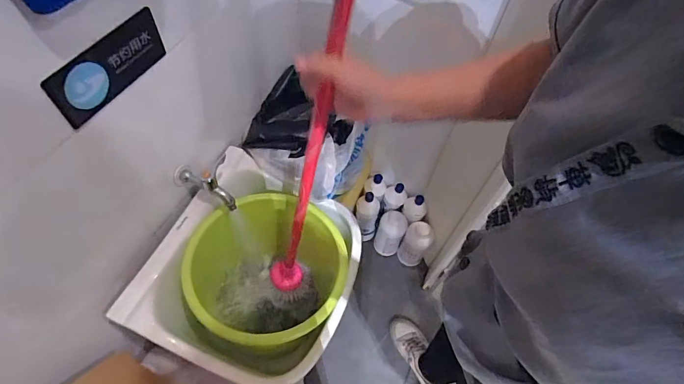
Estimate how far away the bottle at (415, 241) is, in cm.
131.2
